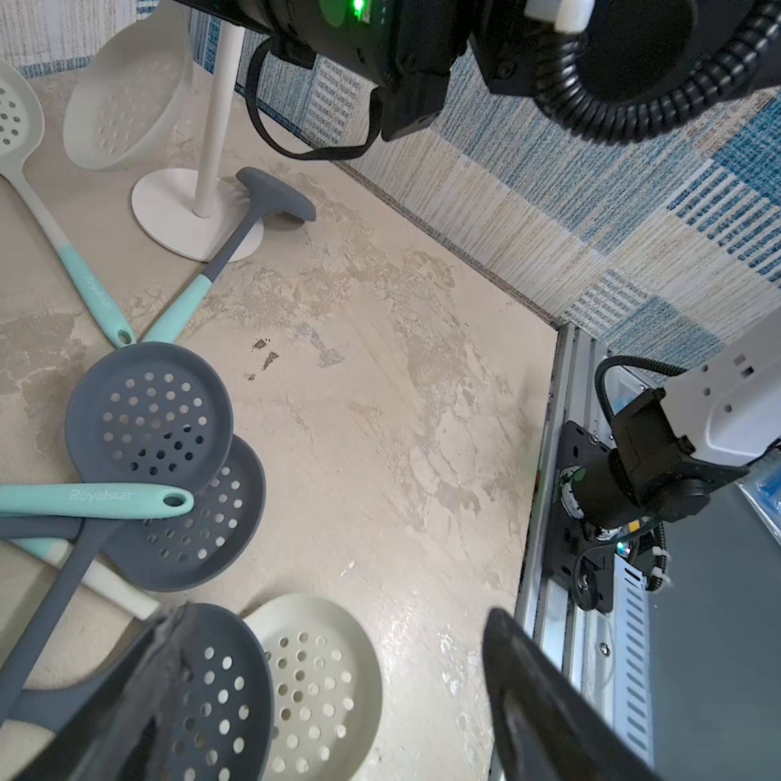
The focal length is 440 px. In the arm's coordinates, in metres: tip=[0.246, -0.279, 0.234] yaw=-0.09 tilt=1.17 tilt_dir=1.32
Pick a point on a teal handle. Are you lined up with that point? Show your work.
Teal handle: at (169, 327)
Where the gripper would land, going straight down: (204, 704)
Gap right in the picture ≈ -0.076 m
Gap up in the picture ≈ 0.246 m
Picture right, in the arm's axes = (cos(yaw), sin(yaw)) = (cos(-0.09), sin(-0.09)) = (0.996, -0.090)
Picture up, in the arm's axes = (-sin(yaw), cos(yaw)) = (0.090, 0.996)
Move = gap right * picture right + gap up * picture up = -0.076 * (0.996, -0.090) + 0.246 * (0.090, 0.996) = (-0.054, 0.252) m
New position = tip + move = (0.246, -0.279) + (-0.054, 0.252) = (0.192, -0.027) m
Distance to move = sqrt((-0.054)^2 + 0.252^2) = 0.258 m
Lined up (within 0.02 m)? 0.258 >= 0.02, so no
